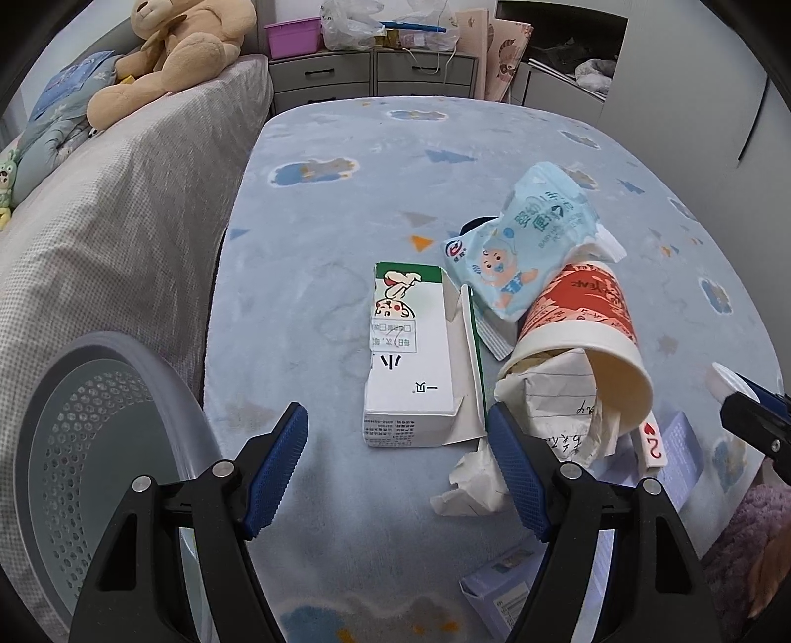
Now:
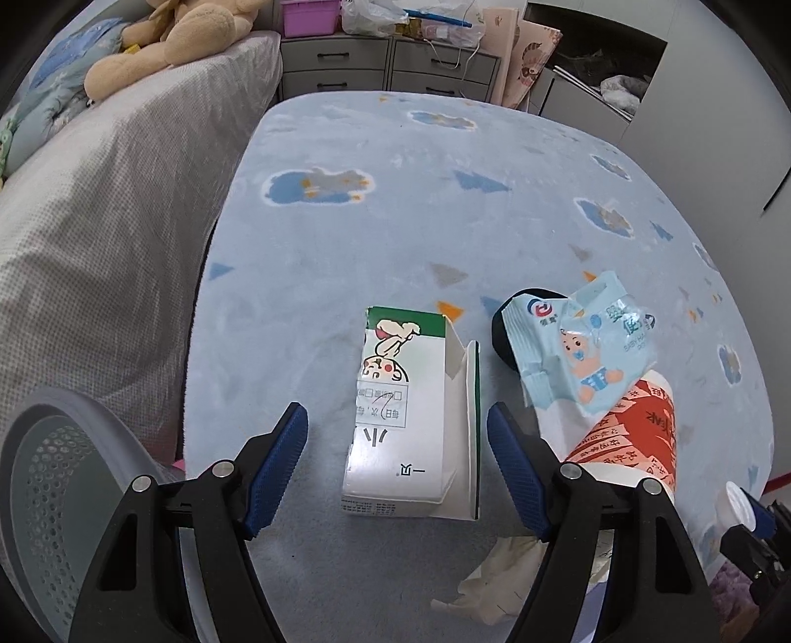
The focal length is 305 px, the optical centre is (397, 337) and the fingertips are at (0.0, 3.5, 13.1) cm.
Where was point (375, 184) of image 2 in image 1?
[359, 165]
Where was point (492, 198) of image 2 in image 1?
[458, 166]
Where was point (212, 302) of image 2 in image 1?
[233, 253]
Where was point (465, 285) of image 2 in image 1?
[434, 224]
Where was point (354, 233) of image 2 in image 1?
[343, 198]
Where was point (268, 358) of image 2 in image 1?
[277, 282]
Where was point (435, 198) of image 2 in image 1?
[408, 170]
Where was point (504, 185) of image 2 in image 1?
[469, 157]
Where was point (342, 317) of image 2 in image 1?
[334, 250]
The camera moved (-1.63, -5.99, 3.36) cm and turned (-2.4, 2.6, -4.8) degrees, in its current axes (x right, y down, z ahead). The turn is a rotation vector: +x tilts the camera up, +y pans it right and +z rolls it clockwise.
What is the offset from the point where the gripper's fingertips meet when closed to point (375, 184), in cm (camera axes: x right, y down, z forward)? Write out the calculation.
In image 1: (359, 165)
Lens distortion: too large to triangulate
Estimated depth ≈ 21.6 cm
Right of the camera ≈ -1.7 cm
Down from the camera ≈ -11.9 cm
From the fingertips = (right, down, depth) − fingertips = (-1.7, -11.9, 21.6) − (0.0, 3.5, 13.1) = (-1.7, -15.4, 8.5) cm
Is that point where the fingertips would close? no
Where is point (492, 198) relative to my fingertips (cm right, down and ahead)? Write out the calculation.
In image 1: (458, 166)
Lens distortion: too large to triangulate
Estimated depth ≈ 22.8 cm
Right of the camera ≈ 8.0 cm
Down from the camera ≈ -11.7 cm
From the fingertips = (right, down, depth) − fingertips = (8.0, -11.7, 22.8) − (0.0, 3.5, 13.1) = (8.0, -15.2, 9.7) cm
Is that point where the fingertips would close? no
